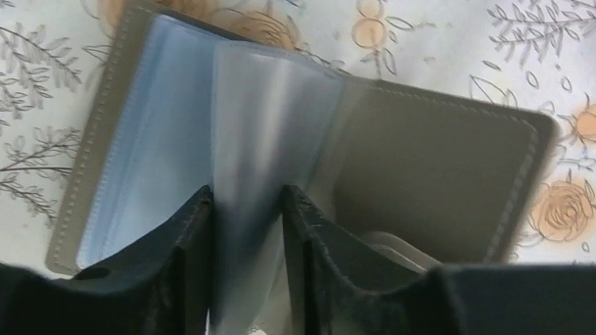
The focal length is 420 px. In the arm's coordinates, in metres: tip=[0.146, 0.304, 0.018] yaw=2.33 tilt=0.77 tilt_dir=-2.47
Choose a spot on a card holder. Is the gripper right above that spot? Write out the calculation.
Card holder: at (420, 168)
Where the gripper would land: (249, 196)
Error right in the picture: about 0.043 m
Error up in the picture: about 0.015 m
Picture right, in the arm's axes = (cos(yaw), sin(yaw)) = (cos(2.33), sin(2.33)) = (-0.688, 0.725)
Picture up, in the arm's axes = (-sin(yaw), cos(yaw)) = (-0.725, -0.688)
Move = error right * picture right + error up * picture up = 0.043 * (-0.688, 0.725) + 0.015 * (-0.725, -0.688) = (-0.040, 0.021) m
Goal = tip + move = (0.146, 0.304) + (-0.040, 0.021) = (0.106, 0.325) m
Distance to move = sqrt((-0.040)^2 + 0.021^2) = 0.045 m
Lined up (within 0.02 m)? 0.045 >= 0.02, so no
